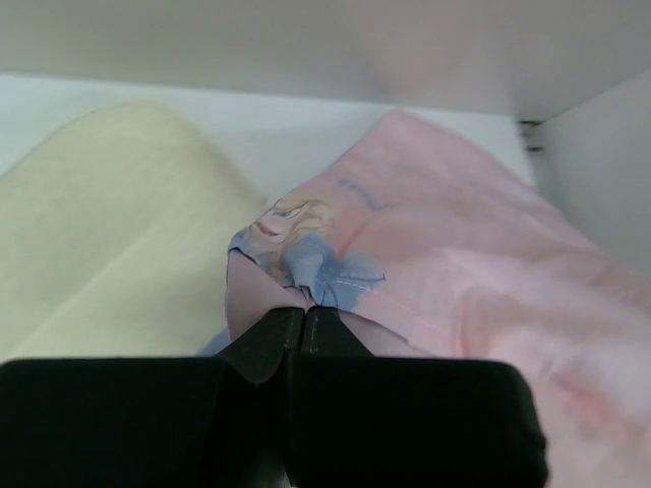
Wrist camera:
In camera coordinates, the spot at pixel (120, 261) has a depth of 38.0 cm.
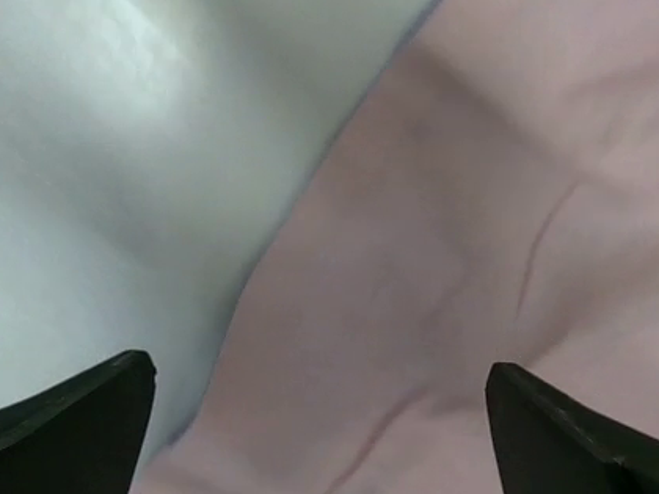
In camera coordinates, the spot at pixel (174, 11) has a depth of 14.7 cm.
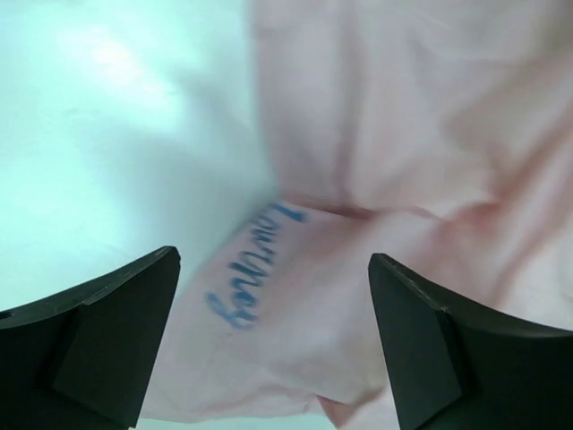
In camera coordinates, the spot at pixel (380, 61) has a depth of 25.6 cm.
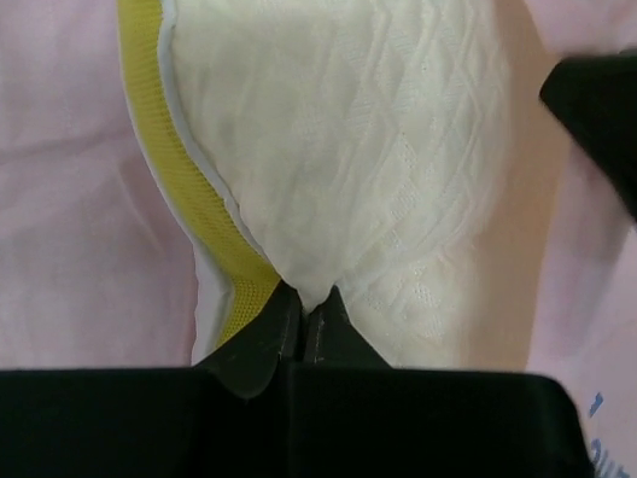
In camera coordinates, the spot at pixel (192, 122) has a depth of 15.6 cm.
